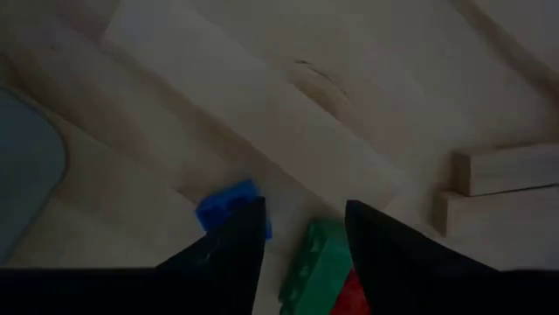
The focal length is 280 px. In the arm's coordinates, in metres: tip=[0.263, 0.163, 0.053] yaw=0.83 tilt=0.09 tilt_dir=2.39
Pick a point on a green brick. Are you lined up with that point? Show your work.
Green brick: at (323, 263)
Spot straight below the gripper: (299, 162)
Error right in the image ~ 0.011 m
Error up in the image ~ -0.047 m
Image right, in the arm's axes = (cos(yaw), sin(yaw)) = (cos(0.83), sin(0.83)) = (0.675, 0.738)
Image up, in the arm's axes = (-sin(yaw), cos(yaw)) = (-0.738, 0.675)
Move = error right * image right + error up * image up = 0.011 * (0.675, 0.738) + (-0.047) * (-0.738, 0.675) = (0.042, -0.024) m
Target = tip + move = (0.263, 0.163) + (0.042, -0.024) = (0.305, 0.139) m
Length of the move = sqrt(0.042**2 + (-0.024)**2) = 0.048 m
Lined up (within 0.02 m)? 0.048 >= 0.02, so no
